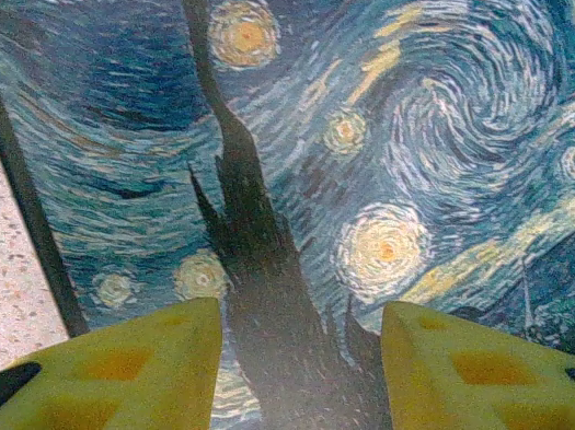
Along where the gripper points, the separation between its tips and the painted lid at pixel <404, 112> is 5 centimetres.
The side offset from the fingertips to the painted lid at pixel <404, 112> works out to 3 centimetres right.
